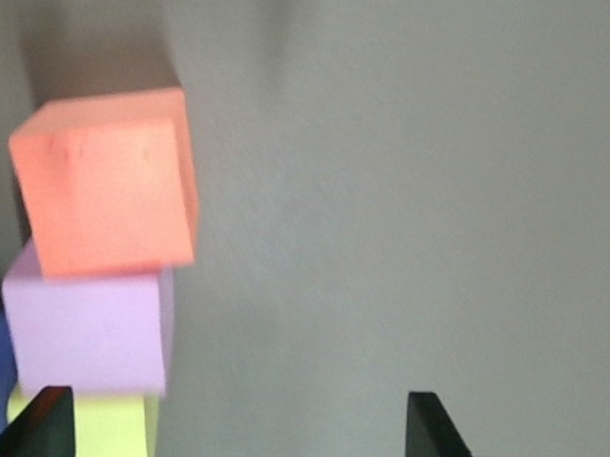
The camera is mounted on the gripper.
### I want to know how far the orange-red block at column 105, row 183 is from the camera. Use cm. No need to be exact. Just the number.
21

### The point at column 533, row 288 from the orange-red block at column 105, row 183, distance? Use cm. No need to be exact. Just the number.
25

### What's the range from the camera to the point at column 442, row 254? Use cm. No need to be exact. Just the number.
32

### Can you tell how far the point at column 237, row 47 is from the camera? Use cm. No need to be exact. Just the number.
25

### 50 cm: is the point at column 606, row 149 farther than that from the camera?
No

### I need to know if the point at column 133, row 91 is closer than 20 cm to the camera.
No

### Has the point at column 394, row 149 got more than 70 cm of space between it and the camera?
No

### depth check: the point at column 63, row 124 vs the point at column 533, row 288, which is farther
point at column 533, row 288

